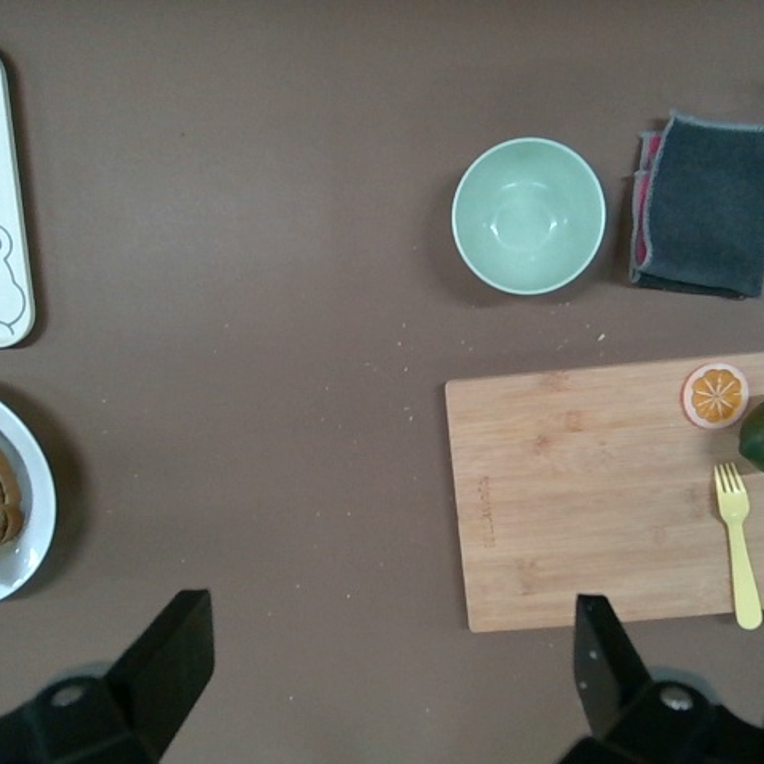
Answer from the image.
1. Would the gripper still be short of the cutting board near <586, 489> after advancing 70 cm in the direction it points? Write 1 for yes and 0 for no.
0
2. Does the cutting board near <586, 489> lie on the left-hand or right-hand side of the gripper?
The answer is right.
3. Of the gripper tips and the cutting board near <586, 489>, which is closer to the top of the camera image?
The cutting board near <586, 489> is closer to the top edge than the gripper tips.
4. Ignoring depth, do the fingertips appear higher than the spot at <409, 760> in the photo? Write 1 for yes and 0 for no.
1.
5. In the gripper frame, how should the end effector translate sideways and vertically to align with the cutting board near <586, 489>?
Move 14.5 cm to the right and 7.8 cm down.
